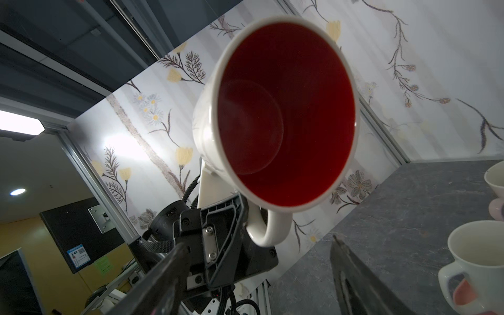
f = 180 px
9 centimetres forward along the gripper axis — would that still leave it short of the mug at column 470, row 241? yes
How far do I need to slide sideways to line up with the mug at column 470, row 241? (in cm) Something like 32.8 centimetres right.
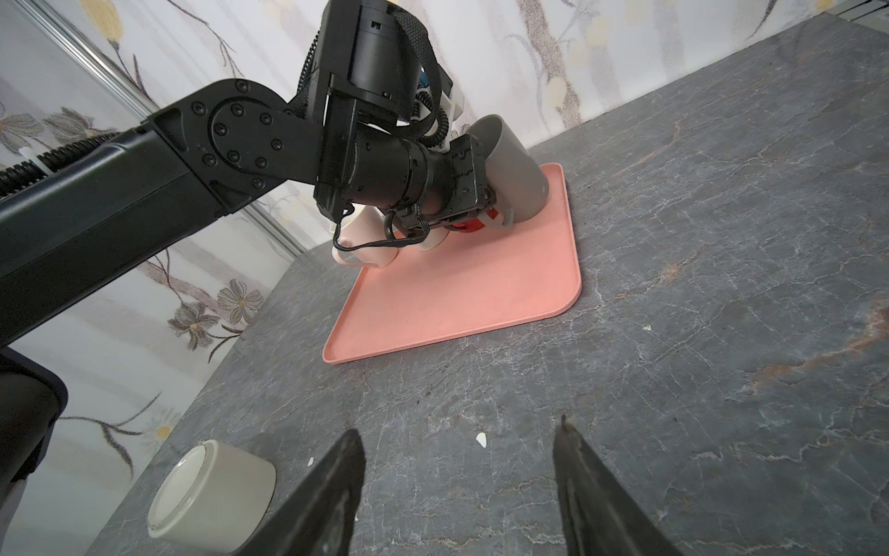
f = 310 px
10 centimetres forward along the gripper axis — would that still leave it short of the pink tray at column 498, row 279? yes
How far do I need to slide sideways to line up with the pink tray? (in cm) Something like 5.6 centimetres right.
